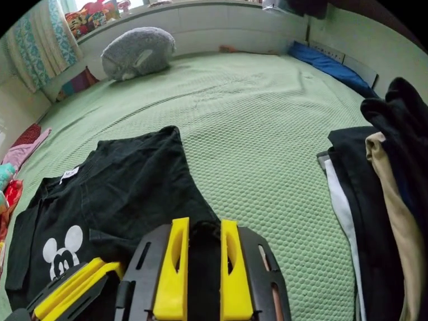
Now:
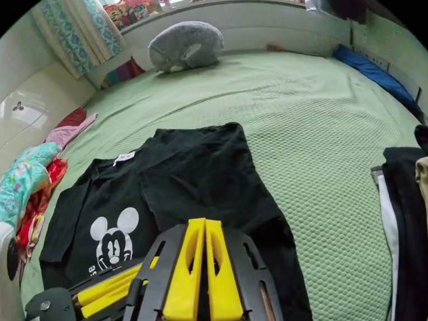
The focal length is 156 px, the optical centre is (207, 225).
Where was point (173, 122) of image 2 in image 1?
[117, 132]
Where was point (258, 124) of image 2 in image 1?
[196, 126]
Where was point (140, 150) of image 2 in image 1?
[83, 165]
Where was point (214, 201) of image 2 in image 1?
[149, 209]
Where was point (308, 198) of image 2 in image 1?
[246, 193]
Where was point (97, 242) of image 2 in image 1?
[49, 264]
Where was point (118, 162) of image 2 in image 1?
[64, 179]
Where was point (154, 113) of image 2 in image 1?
[100, 124]
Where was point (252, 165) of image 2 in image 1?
[185, 168]
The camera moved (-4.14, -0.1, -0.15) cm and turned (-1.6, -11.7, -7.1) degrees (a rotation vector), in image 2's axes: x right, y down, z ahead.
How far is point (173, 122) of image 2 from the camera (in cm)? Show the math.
Same point in image 1: (117, 132)
Lens distortion: too large to triangulate
Depth: about 32.3 cm
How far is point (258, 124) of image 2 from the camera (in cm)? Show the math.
Same point in image 1: (196, 126)
Lens distortion: too large to triangulate
Depth: about 25.3 cm
